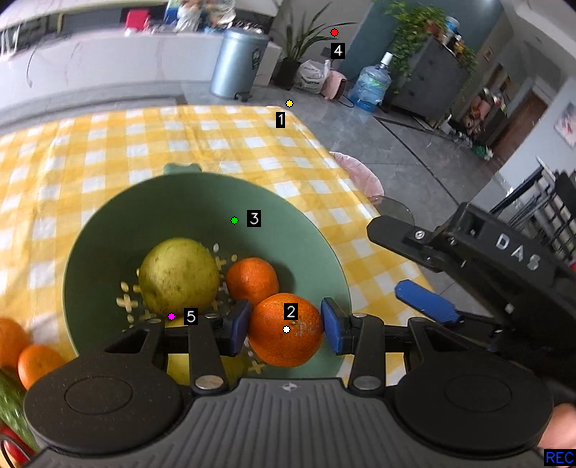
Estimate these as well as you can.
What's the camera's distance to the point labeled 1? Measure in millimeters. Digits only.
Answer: 1562
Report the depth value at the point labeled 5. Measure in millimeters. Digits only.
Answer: 171
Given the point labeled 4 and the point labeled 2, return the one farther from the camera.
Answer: point labeled 4
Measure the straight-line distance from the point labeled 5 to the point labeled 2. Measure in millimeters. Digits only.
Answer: 97
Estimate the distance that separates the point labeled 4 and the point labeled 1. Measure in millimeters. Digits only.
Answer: 857
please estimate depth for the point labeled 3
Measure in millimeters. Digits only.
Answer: 237
